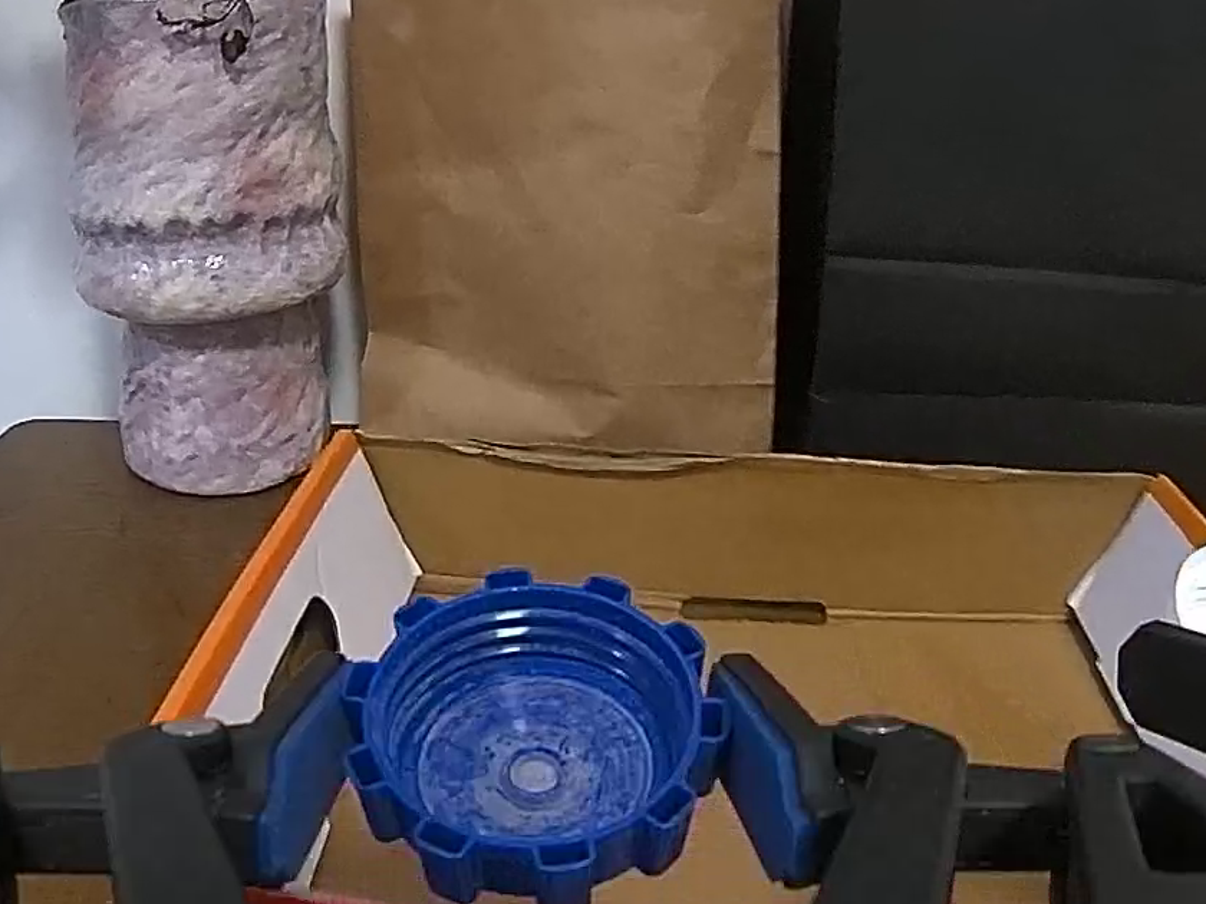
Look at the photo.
The horizontal direction the black paper bag seen at (1044, 161) must move in the image to reach the open cardboard box seen at (831, 530) is left.
from the camera's view, the brown paper bag seen at (566, 188) is, relative to the black paper bag seen at (1044, 161), on the left.
The black paper bag seen at (1044, 161) is placed, relative to the blue ribbed cap seen at (534, 741), to the right in this shot.
Considering only the image's vertical axis, the way the brown paper bag seen at (566, 188) lies from the open cardboard box seen at (831, 530) is up.
toward the open cardboard box seen at (831, 530), the camera-relative depth direction for the blue ribbed cap seen at (534, 741): farther
